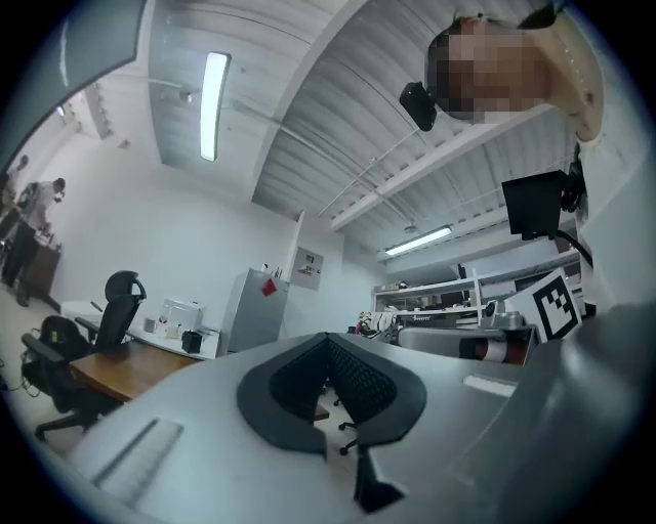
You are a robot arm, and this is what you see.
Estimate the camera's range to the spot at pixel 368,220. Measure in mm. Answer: Estimated at 2852 mm.
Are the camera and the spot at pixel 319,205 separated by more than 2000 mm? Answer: yes
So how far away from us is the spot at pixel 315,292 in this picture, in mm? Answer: Depth: 2416 mm.
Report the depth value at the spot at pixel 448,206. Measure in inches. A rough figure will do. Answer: It's 83 in away.
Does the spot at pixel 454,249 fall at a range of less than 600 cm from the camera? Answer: yes
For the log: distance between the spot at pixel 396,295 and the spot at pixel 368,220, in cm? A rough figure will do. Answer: 169 cm or so.
